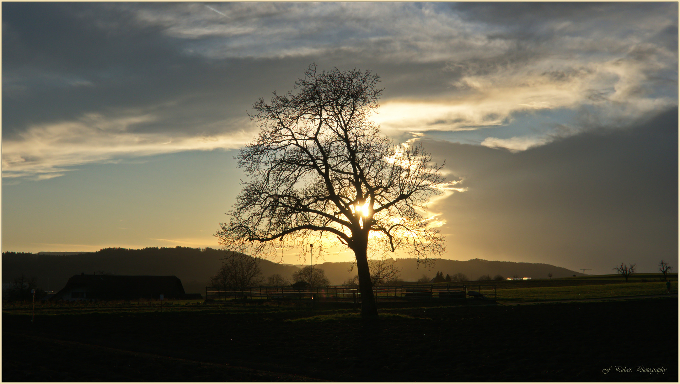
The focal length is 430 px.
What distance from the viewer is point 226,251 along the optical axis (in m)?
21.6

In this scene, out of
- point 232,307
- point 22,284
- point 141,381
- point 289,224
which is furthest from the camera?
point 22,284

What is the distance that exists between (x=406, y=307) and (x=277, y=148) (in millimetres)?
18389

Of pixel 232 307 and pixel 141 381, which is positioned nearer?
pixel 141 381

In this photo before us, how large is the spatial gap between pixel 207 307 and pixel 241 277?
4149cm

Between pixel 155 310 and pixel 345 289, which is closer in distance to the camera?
pixel 155 310

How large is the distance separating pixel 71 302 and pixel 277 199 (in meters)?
39.3

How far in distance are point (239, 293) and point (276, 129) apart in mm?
41839

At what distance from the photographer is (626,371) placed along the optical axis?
10492 millimetres

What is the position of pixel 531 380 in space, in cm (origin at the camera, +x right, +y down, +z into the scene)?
(443, 438, 1001)

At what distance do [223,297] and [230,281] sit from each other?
67.6 feet

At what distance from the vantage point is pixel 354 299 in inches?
1232

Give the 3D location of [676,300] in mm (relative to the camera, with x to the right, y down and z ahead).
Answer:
(22301, 7171, 28609)

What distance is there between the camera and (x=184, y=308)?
111 feet

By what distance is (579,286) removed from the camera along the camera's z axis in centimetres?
6269

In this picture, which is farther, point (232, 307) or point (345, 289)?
point (345, 289)

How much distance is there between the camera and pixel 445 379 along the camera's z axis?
10328 mm

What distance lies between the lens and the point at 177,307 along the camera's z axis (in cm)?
3509

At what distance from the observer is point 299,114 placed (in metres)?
21.8

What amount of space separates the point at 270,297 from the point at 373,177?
1132 inches

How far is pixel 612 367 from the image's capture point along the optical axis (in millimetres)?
10844

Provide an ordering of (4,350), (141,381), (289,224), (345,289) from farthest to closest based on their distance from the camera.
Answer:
(345,289)
(289,224)
(4,350)
(141,381)

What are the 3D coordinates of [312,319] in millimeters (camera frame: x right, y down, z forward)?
(-1385, 6552, 22141)
